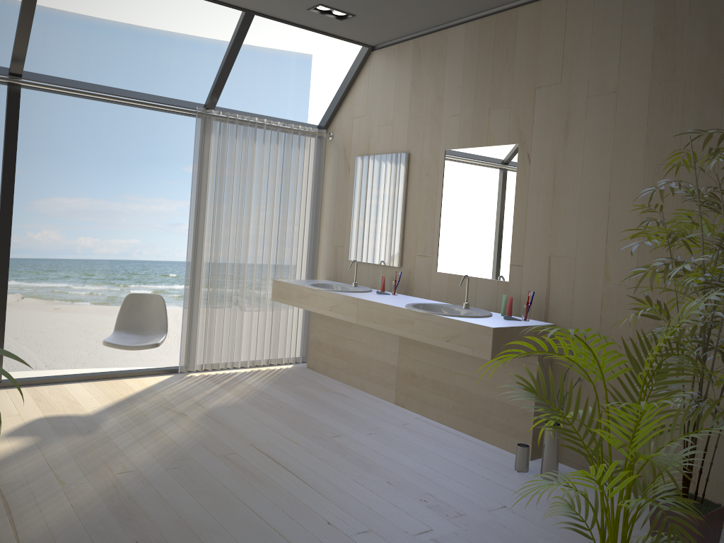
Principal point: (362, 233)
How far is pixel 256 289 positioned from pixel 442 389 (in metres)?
1.88

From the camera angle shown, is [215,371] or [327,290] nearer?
[327,290]

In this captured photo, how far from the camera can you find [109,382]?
4557 mm

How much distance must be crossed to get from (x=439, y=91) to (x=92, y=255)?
38.5 ft

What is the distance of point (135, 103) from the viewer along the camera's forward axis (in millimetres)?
4563

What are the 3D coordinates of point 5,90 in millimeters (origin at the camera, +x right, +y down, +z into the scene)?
(-7459, -2992, 13088)

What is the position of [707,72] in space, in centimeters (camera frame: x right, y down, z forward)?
(166, -78, 301)

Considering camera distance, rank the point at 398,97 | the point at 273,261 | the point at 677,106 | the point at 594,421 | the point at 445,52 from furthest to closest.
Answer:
1. the point at 273,261
2. the point at 398,97
3. the point at 445,52
4. the point at 594,421
5. the point at 677,106

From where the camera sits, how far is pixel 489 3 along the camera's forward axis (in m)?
4.03

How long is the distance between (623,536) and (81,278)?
45.7ft

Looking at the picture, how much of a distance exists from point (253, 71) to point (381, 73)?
10934 millimetres

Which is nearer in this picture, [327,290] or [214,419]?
[214,419]

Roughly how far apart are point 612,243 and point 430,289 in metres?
1.45

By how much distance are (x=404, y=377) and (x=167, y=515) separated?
7.09 ft

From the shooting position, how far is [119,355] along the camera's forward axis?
47.2 feet

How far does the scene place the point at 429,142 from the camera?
15.0 feet

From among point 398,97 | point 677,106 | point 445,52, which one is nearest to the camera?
point 677,106

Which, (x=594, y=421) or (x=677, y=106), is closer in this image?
(x=677, y=106)

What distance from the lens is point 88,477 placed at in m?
2.92

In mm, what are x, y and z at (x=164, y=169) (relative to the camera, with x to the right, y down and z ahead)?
(-4621, -1511, 14636)

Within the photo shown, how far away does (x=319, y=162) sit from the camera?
5.56 m

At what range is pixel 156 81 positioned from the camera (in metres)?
14.5

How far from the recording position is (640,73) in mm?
3283
